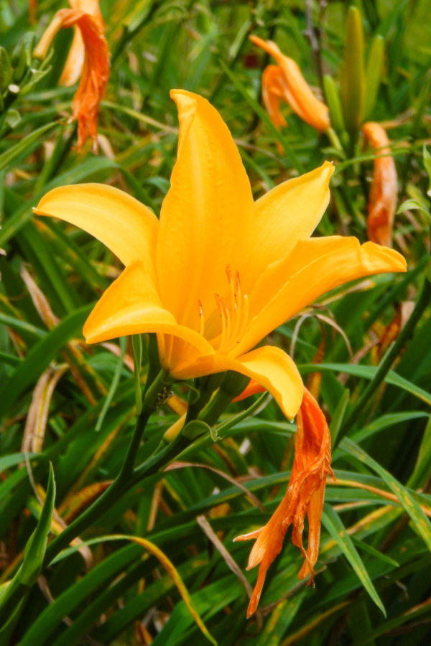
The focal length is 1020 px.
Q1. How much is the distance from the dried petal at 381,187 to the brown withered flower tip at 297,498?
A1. 273 mm

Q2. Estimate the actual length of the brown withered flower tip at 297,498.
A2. 73 mm

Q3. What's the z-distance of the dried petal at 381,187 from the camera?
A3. 555 mm

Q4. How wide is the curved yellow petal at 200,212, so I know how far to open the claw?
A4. 30 mm

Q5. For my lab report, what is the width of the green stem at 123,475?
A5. 6 mm

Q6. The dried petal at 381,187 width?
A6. 14 mm

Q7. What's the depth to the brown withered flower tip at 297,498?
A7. 323 mm

